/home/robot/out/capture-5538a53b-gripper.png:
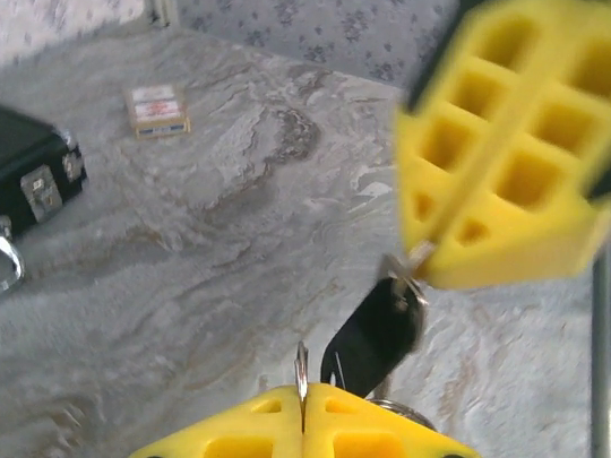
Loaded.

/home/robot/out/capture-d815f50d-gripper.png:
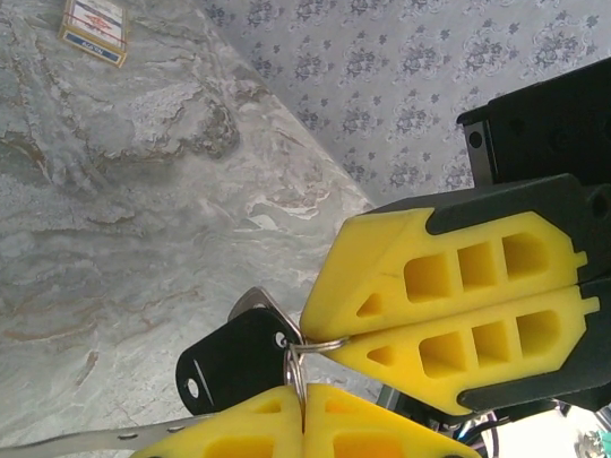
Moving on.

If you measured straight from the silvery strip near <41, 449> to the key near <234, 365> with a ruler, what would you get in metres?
About 0.188 m.
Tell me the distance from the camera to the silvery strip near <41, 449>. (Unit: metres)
About 0.224 m.
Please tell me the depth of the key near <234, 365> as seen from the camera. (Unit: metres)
About 0.107 m.
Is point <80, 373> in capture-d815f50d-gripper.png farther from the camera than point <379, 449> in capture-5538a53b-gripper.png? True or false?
True.
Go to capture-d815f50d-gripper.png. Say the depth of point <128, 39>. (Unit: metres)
About 0.488 m.
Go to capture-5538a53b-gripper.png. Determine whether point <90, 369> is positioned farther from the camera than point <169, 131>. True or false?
False.
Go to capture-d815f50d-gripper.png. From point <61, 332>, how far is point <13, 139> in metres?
About 0.154 m.
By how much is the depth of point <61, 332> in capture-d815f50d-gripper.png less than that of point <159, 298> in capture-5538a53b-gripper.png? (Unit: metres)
0.062 m.
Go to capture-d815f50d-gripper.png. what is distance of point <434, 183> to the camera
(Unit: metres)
About 0.699 m.
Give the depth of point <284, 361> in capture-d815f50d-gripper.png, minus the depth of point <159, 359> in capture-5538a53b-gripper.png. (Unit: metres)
-0.186 m.
